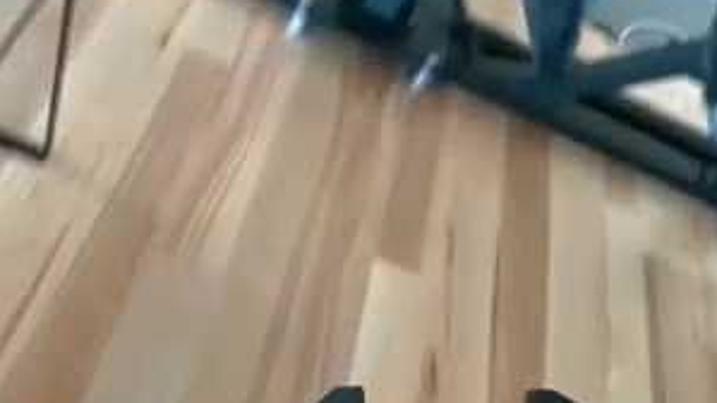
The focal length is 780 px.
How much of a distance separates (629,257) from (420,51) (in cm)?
23.1

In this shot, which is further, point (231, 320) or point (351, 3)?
point (351, 3)

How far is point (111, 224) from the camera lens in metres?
0.45

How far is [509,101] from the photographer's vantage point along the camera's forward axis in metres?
0.65

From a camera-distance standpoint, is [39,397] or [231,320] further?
[231,320]

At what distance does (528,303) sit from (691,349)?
144 millimetres

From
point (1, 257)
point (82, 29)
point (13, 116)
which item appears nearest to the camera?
point (1, 257)

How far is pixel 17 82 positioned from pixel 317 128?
7.57 inches

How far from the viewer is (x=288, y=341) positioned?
0.45 meters

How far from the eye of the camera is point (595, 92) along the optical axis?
2.081ft

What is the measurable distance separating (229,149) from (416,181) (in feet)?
0.45

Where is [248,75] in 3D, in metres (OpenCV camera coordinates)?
(-0.077, -0.087, 0.563)

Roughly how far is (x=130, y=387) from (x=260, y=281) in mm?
102

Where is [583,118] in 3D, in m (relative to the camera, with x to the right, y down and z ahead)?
(0.191, -0.069, 0.661)

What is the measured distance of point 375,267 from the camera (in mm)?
503

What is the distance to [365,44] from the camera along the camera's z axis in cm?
63.1

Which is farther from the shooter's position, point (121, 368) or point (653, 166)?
point (653, 166)

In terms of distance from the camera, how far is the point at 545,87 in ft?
2.13

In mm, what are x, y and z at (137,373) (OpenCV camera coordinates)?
(-114, 89, 399)

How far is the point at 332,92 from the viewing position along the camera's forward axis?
58.7 centimetres

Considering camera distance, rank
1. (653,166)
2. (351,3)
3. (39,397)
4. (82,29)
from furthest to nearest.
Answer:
(653,166), (351,3), (82,29), (39,397)

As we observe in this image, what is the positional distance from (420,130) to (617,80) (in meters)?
0.16

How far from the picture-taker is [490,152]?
61.6 cm
